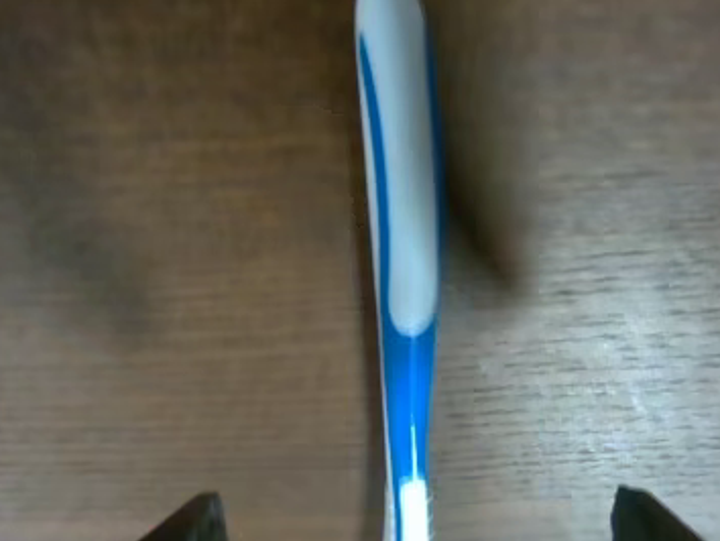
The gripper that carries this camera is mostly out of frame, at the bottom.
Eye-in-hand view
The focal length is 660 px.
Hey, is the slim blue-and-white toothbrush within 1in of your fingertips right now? No.
